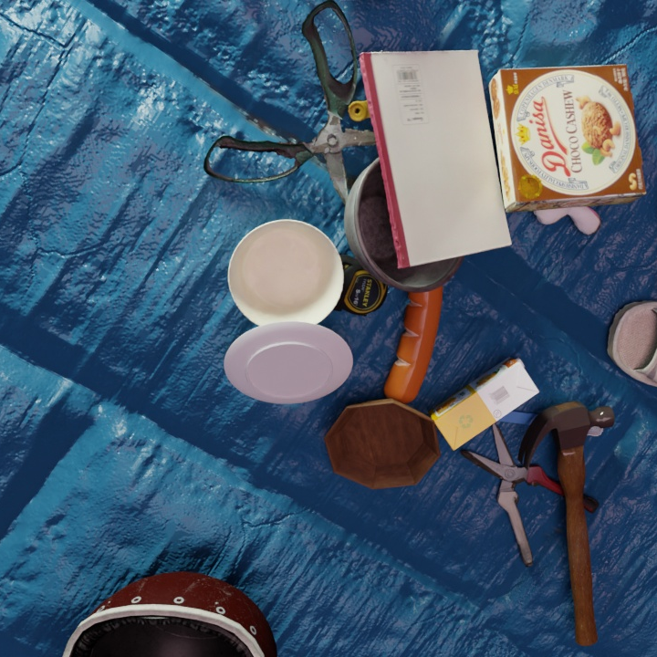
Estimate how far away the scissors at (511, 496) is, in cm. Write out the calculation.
Opposite edges: (461, 450), (598, 505)
True size across the line of sight ≈ 17.9 cm
Size in pixels = √((598 - 461)² + (505 - 450)²) = 148 px
Focal length ≈ 840 px
Distance from the camera = focal length · true size / size in pixels = 840 · 17.9 / 148 = 101.6 cm
